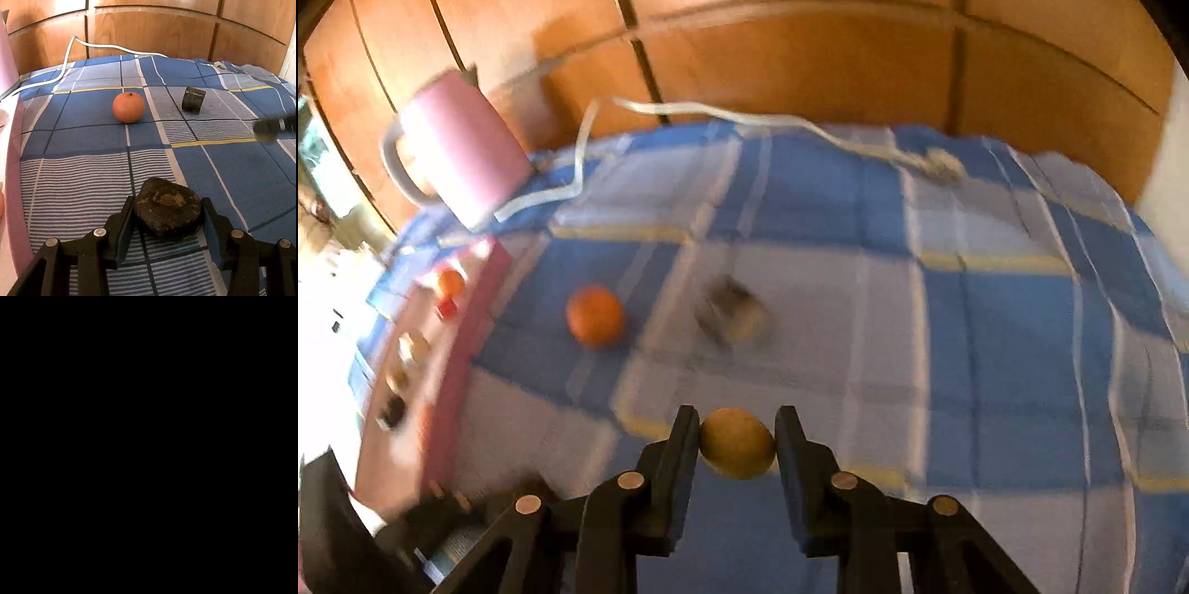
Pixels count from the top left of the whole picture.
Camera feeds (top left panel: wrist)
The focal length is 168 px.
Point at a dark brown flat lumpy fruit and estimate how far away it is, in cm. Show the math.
Location: (168, 210)
Opposite edges: (135, 198), (201, 222)
Span in pixels = sqrt((201 - 135)**2 + (222 - 198)**2) = 70 px
True span ~ 4.3 cm
Depth = focal length * true span / span in pixels = 168 * 4.3 / 70 = 10.3 cm
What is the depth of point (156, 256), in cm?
9.3
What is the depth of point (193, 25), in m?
0.379
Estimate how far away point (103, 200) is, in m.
0.118
